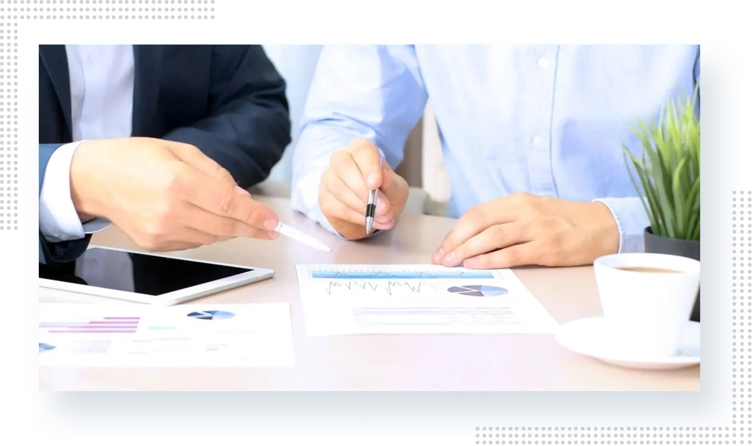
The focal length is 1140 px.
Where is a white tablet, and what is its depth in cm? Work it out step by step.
Position in the image: (145, 275)
Edge pixels: (39, 273), (269, 277)
Span in the image = sqrt((269 - 39)^2 + (277 - 273)^2) = 230 px
Actual span: about 23.3 cm
Depth = focal length * actual span / span in the image = 1140 * 23.3 / 230 = 115.5 cm
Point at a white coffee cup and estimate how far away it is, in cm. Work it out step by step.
Position in the image: (647, 300)
Edge pixels: (640, 253), (655, 357)
Span in the image = sqrt((655 - 640)^2 + (357 - 253)^2) = 105 px
Actual span: about 8.7 cm
Depth = focal length * actual span / span in the image = 1140 * 8.7 / 105 = 94.5 cm
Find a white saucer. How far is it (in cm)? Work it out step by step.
Position in the image: (604, 351)
Edge pixels: (555, 337), (698, 355)
Span in the image = sqrt((698 - 555)^2 + (355 - 337)^2) = 144 px
Actual span: about 12.1 cm
Depth = focal length * actual span / span in the image = 1140 * 12.1 / 144 = 95.8 cm
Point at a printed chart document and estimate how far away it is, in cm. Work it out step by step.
Position in the image: (416, 301)
Edge pixels: (301, 294), (545, 310)
Span in the image = sqrt((545 - 301)^2 + (310 - 294)^2) = 245 px
Actual span: about 23.5 cm
Depth = focal length * actual span / span in the image = 1140 * 23.5 / 245 = 109.3 cm
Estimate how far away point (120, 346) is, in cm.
95.1
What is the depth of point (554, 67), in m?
1.596
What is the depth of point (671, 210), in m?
1.049
